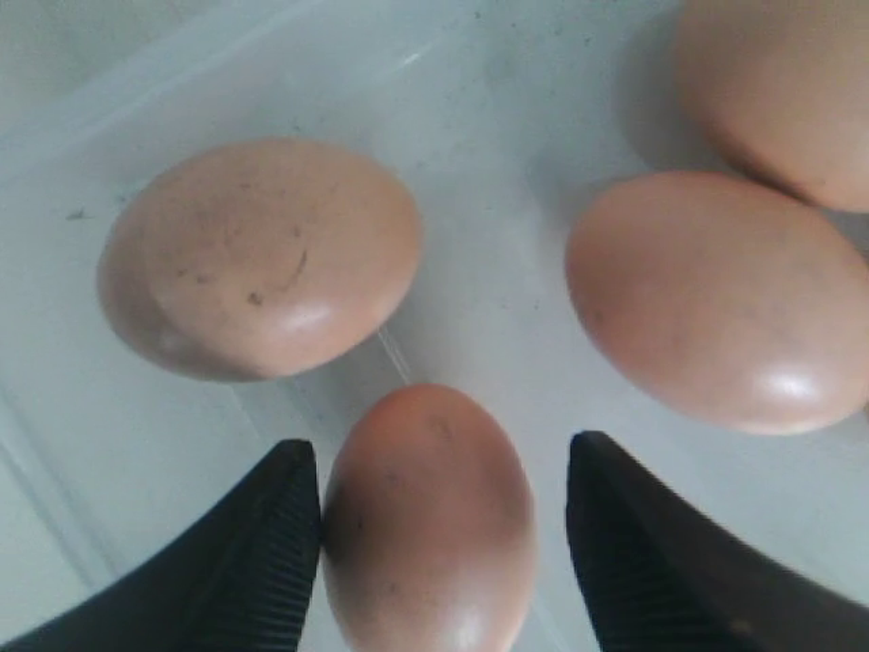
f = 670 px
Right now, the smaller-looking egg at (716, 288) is 6 centimeters from the gripper tips.
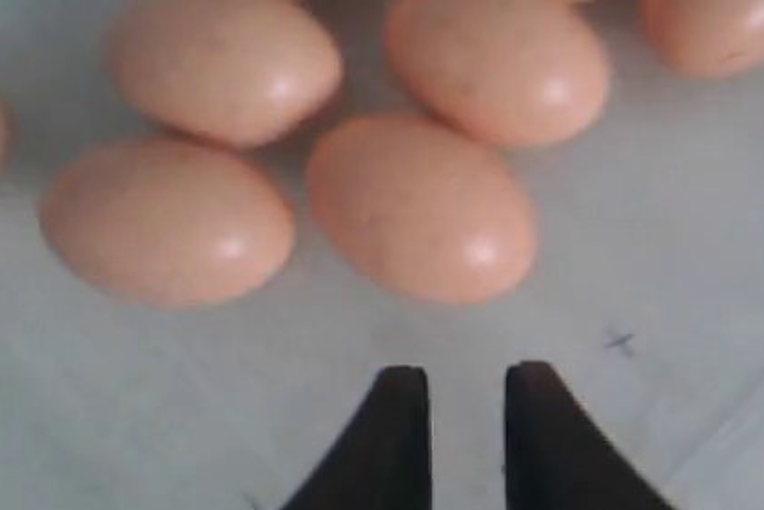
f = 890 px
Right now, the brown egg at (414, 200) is 9 centimeters from the gripper tips.
